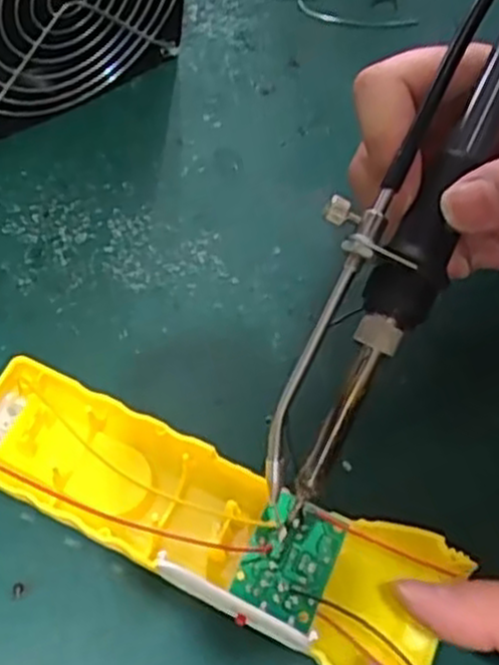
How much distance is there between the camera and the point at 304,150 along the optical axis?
1.145 feet

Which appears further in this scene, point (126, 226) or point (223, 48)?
point (223, 48)

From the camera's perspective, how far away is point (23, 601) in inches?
10.05

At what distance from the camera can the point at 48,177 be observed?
327 mm

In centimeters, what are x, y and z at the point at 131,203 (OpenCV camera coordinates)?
(-5.0, -5.5, 32.7)

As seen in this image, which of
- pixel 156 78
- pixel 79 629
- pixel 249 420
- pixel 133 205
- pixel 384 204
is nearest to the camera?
pixel 384 204

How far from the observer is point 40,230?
317 millimetres

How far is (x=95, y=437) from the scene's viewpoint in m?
0.271

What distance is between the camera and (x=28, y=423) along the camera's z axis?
271 millimetres

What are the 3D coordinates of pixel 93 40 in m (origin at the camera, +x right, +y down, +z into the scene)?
(-0.065, -0.123, 0.321)

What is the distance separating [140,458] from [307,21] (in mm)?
241

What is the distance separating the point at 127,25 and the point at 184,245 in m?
0.099

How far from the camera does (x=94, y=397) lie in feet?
0.881

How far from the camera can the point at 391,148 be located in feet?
0.777

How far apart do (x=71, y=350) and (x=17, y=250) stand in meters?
0.050

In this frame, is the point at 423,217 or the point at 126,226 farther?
the point at 126,226

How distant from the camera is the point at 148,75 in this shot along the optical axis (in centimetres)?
36.0

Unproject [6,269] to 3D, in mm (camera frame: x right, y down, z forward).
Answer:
(-96, -25, 305)

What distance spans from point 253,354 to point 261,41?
0.165 m

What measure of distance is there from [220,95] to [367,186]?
134mm

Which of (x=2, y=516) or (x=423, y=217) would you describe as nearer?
(x=423, y=217)

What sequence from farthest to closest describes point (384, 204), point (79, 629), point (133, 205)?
point (133, 205) > point (79, 629) > point (384, 204)
